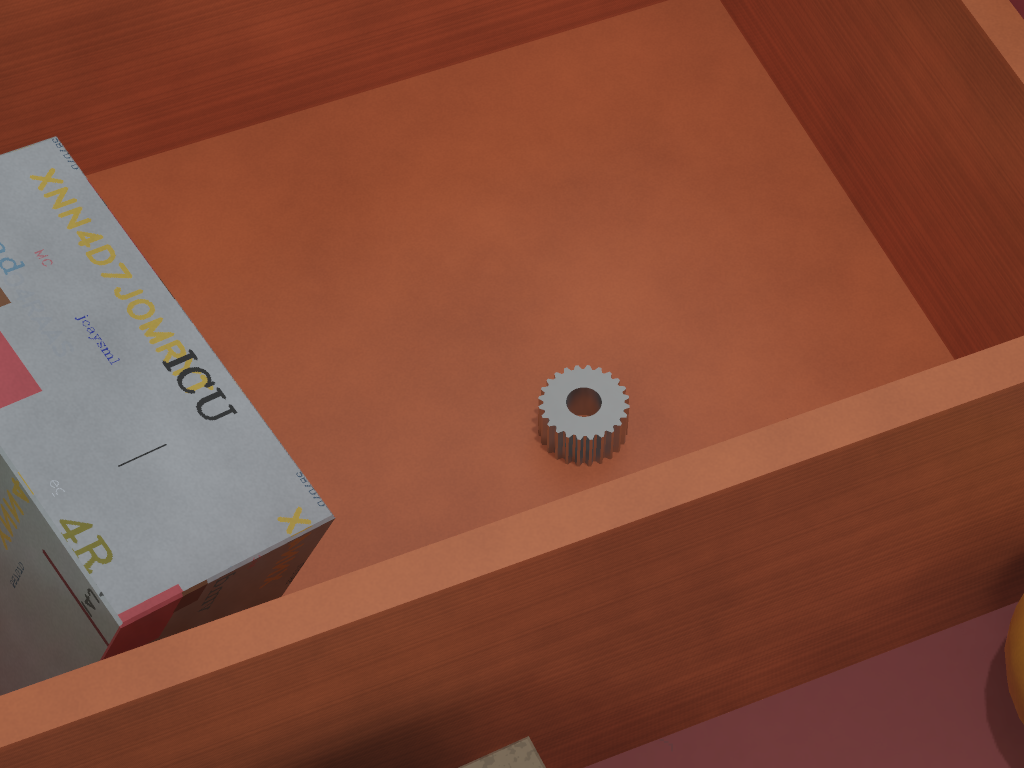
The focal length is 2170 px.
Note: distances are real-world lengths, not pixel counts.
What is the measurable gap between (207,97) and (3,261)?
0.183 meters

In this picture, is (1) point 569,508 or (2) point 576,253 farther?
(2) point 576,253

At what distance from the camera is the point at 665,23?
73.3 cm

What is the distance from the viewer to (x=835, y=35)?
2.161ft

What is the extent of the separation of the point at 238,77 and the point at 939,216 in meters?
0.223

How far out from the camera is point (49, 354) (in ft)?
1.669

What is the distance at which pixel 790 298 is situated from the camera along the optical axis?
66.5 cm

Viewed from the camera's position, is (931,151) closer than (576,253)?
Yes

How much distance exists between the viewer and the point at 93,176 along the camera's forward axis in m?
0.694

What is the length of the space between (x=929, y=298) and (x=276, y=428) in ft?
0.655

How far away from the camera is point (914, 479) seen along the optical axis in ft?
1.711

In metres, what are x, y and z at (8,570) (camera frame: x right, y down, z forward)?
(-0.118, 0.044, 0.508)

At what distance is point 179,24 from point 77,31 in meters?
0.032

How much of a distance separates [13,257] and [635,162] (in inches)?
9.52

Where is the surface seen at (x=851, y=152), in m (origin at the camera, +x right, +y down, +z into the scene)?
(0.106, -0.072, 0.675)

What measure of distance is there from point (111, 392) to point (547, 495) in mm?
158

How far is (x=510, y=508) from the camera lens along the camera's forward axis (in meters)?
0.622

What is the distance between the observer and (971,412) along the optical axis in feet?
1.659

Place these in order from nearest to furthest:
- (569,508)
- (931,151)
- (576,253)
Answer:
1. (569,508)
2. (931,151)
3. (576,253)

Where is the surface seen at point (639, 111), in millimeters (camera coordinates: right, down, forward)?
(42, -89, 710)

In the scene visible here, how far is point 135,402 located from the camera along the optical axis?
1.676 feet

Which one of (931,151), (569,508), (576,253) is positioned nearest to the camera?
(569,508)

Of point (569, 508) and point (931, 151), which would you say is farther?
point (931, 151)
